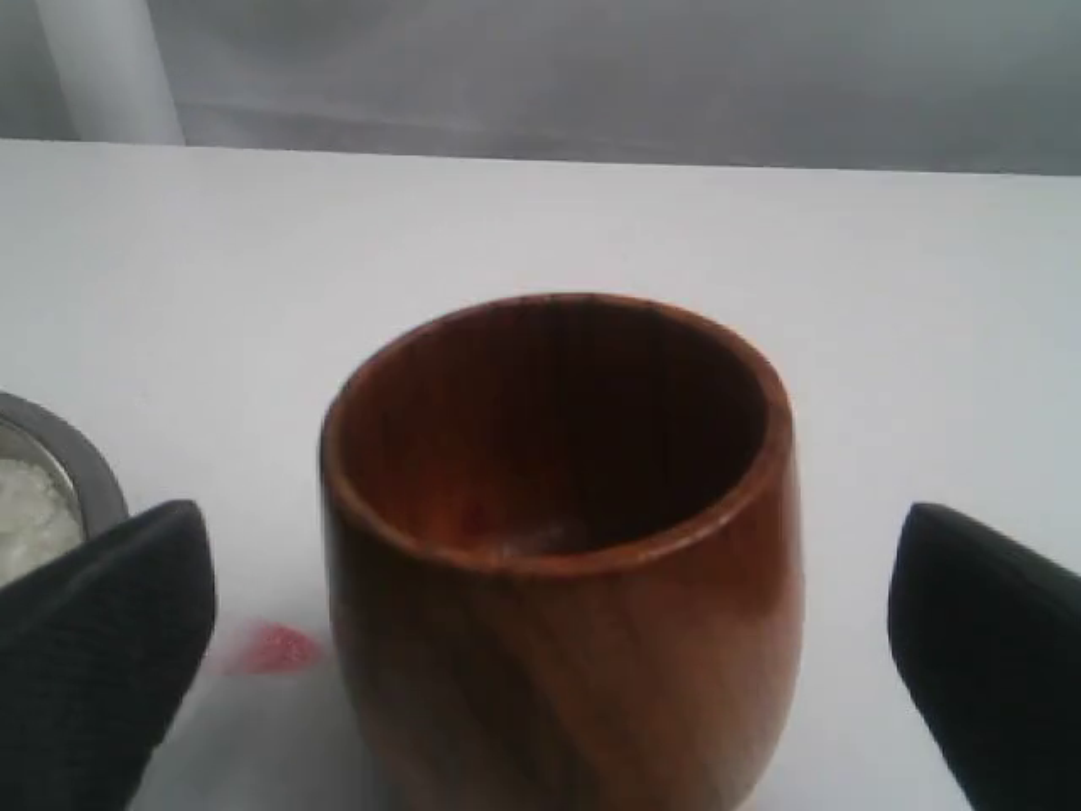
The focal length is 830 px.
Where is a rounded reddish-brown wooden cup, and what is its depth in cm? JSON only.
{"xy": [556, 676], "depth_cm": 9.7}
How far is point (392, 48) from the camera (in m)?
0.570
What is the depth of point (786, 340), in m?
0.275
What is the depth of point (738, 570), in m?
0.101
